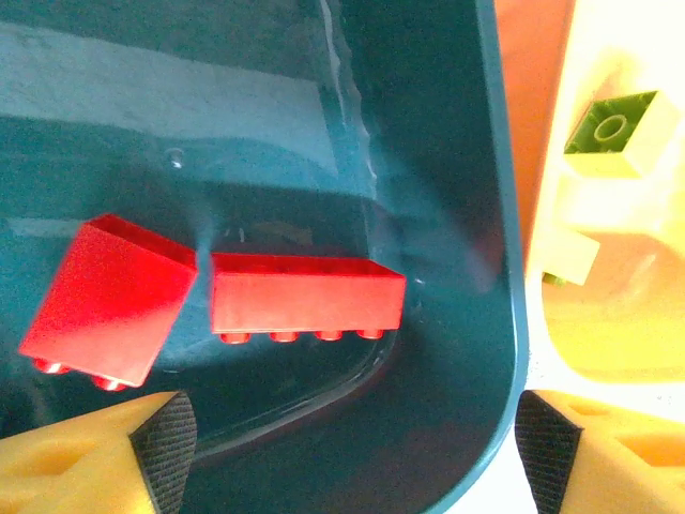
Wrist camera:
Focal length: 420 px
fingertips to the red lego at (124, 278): 7.0 centimetres
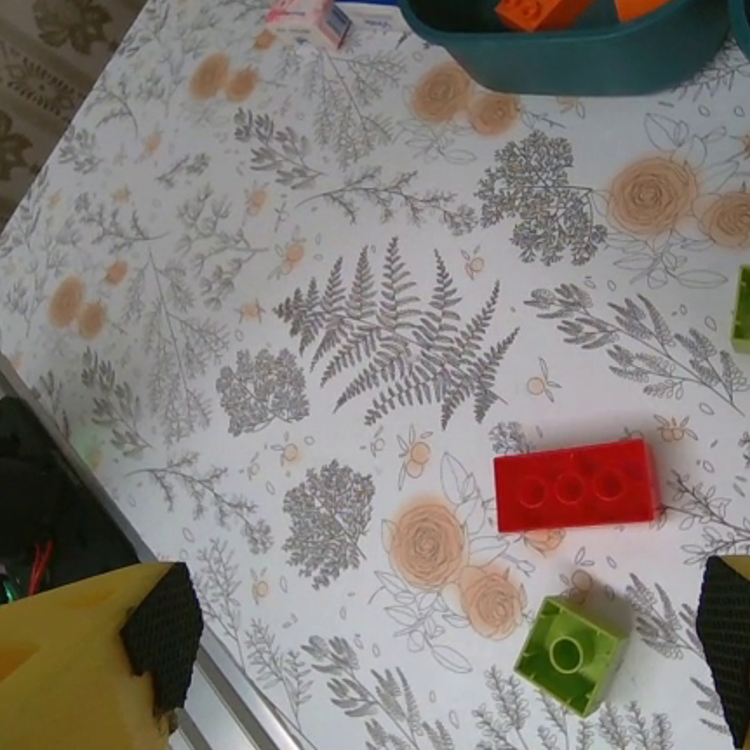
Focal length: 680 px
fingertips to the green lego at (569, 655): 19.2 centimetres
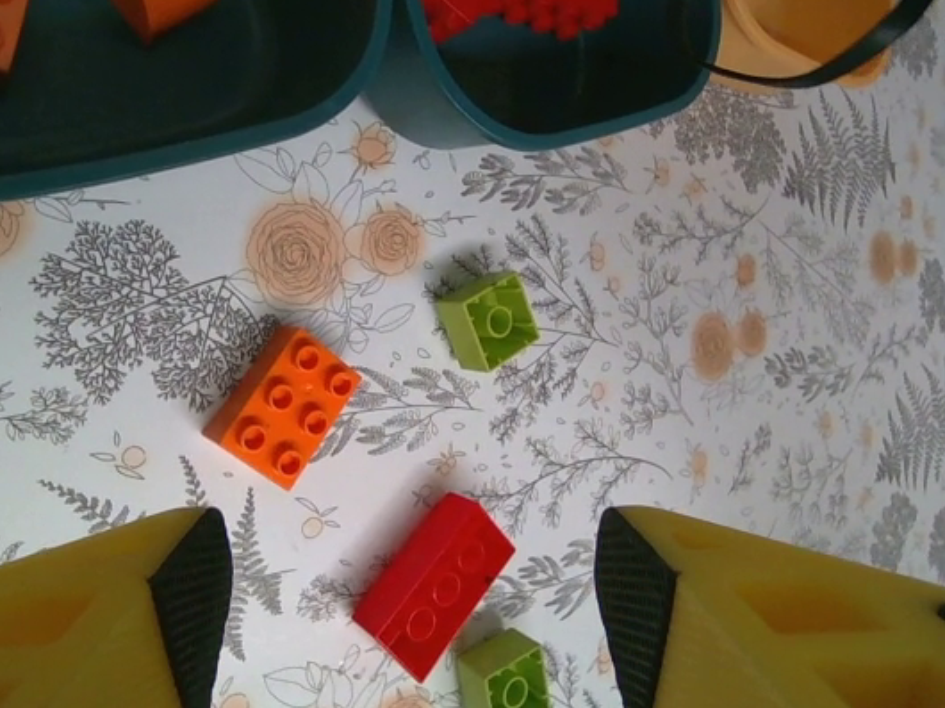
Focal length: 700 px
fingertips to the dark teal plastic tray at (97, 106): 18.6 centimetres
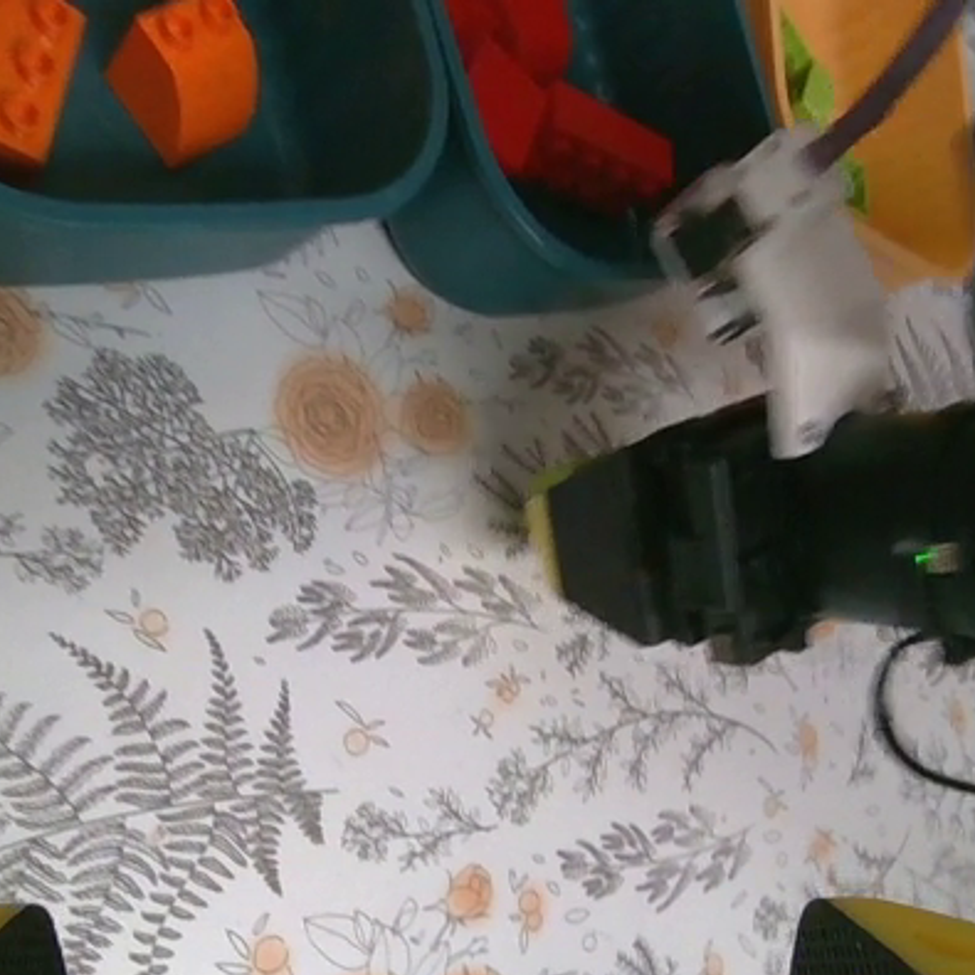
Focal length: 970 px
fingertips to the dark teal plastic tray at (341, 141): 27.3 centimetres
